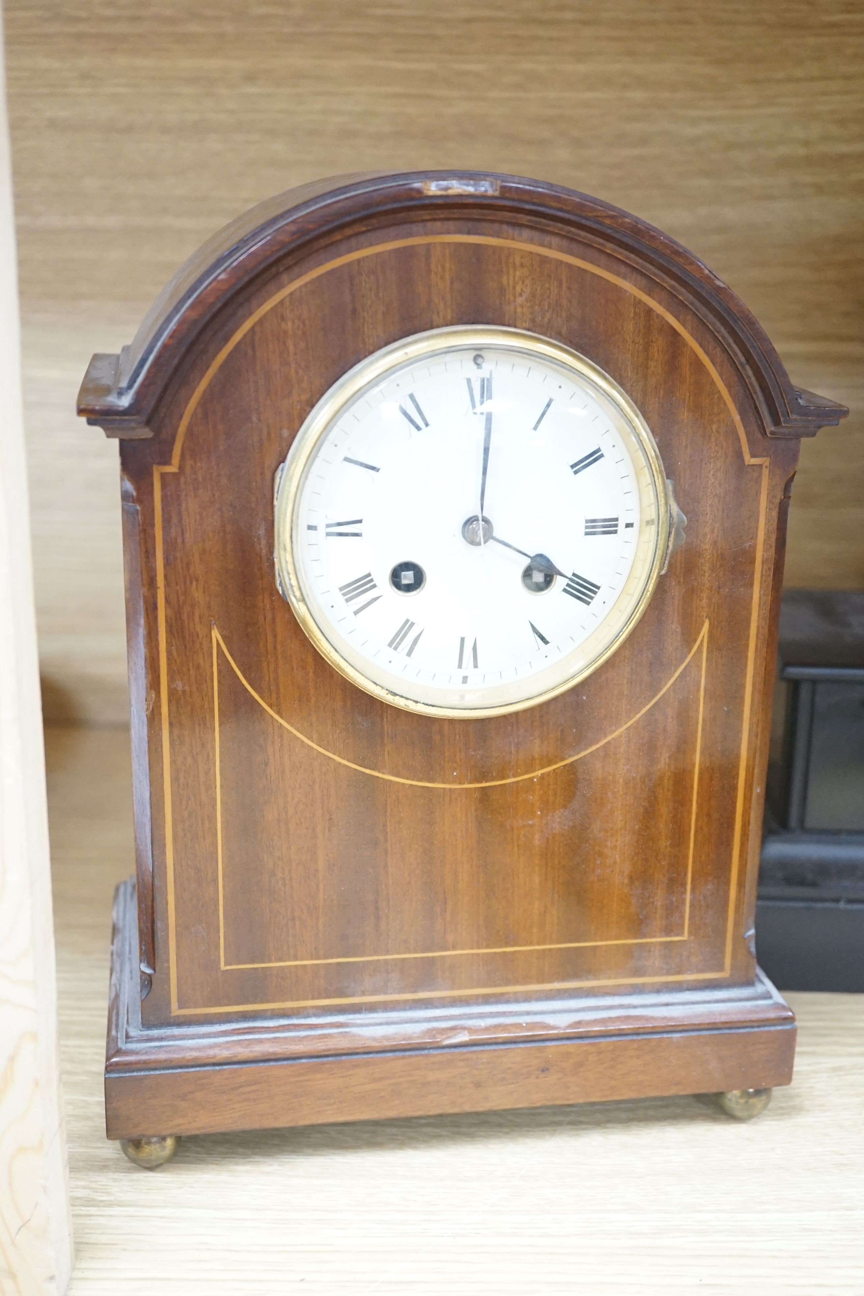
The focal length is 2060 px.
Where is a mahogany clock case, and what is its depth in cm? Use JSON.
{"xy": [377, 808], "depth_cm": 64.5}
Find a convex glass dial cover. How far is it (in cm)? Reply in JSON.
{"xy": [471, 521], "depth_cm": 62.3}
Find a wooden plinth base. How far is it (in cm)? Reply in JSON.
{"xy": [432, 1058], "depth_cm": 65.3}
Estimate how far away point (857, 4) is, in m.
0.84
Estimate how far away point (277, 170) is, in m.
0.87
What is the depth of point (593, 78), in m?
0.85
